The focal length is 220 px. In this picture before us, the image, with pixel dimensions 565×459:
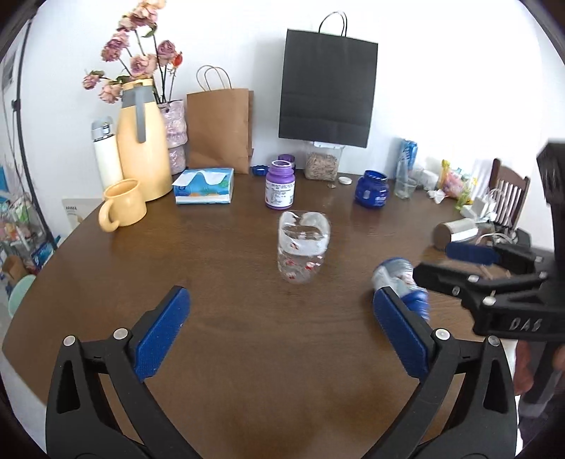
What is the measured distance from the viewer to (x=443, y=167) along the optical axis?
64.2 cm

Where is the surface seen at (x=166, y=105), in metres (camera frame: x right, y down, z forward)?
(-0.325, -0.339, 0.492)

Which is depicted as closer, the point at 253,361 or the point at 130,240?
the point at 253,361

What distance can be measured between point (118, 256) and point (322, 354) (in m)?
0.371

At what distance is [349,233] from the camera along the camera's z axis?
0.426 meters

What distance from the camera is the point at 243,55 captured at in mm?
511

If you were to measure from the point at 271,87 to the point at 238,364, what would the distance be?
687 millimetres

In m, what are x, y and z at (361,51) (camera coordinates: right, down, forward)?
(0.214, -0.459, 0.412)

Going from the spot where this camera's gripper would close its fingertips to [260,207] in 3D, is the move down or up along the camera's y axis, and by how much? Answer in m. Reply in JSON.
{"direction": "up", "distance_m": 0.073}

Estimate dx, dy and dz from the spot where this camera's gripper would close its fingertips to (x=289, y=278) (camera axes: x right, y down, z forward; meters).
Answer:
(0.013, 0.042, 0.171)

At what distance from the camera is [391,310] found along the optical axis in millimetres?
86

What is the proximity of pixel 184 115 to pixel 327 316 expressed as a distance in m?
0.671

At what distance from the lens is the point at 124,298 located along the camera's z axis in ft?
0.811

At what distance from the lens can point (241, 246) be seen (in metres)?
0.372

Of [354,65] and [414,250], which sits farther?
[354,65]

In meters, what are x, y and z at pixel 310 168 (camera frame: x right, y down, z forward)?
(0.088, -0.165, 0.626)

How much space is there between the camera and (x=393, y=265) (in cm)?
26.5

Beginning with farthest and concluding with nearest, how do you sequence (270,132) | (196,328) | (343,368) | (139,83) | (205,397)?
(270,132) → (139,83) → (196,328) → (343,368) → (205,397)

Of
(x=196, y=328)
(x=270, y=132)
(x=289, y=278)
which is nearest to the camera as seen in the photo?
(x=196, y=328)

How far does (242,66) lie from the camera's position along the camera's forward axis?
530 millimetres

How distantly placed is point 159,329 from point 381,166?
81.0 cm

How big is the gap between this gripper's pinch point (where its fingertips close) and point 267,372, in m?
0.144

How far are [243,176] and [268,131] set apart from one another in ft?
0.573

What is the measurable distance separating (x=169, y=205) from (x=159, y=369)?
1.264 ft

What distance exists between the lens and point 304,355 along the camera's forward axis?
0.713 ft

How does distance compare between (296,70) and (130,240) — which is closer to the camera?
(130,240)

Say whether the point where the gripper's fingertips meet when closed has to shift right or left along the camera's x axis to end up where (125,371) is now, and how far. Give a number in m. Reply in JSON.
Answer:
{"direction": "left", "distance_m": 0.049}
